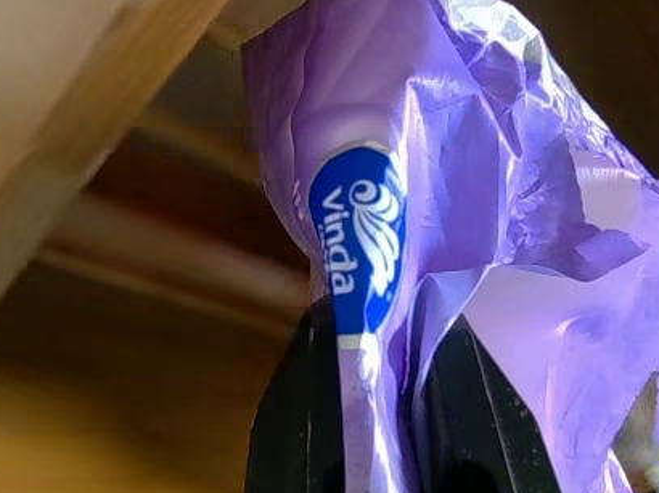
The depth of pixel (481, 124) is 101 millimeters.
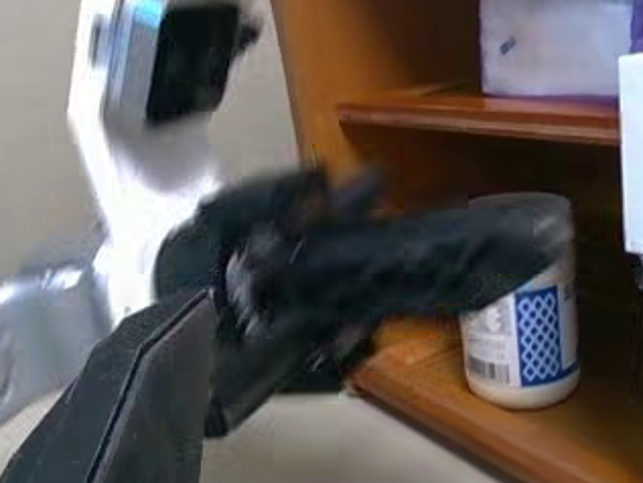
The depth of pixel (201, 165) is 268 millimeters.
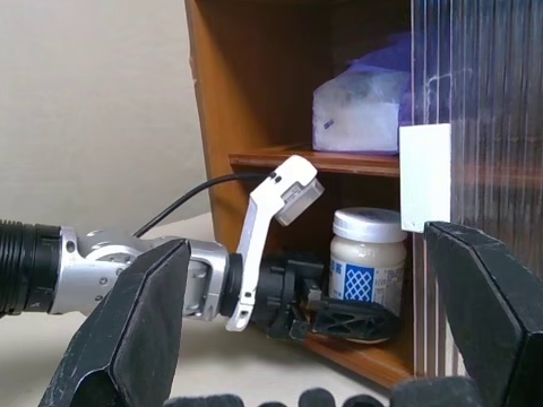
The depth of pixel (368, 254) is 300 millimeters.
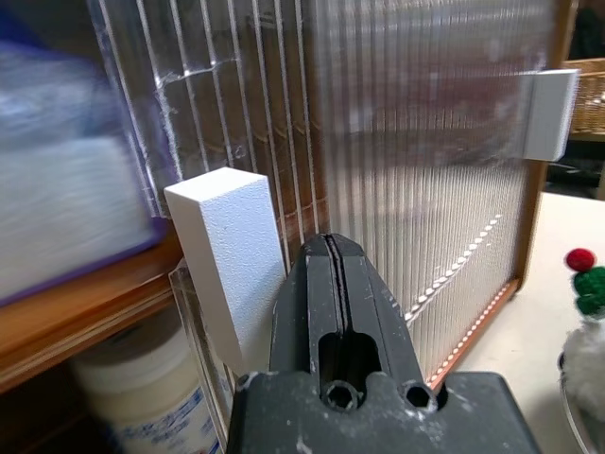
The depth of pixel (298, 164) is 120 millimeters.
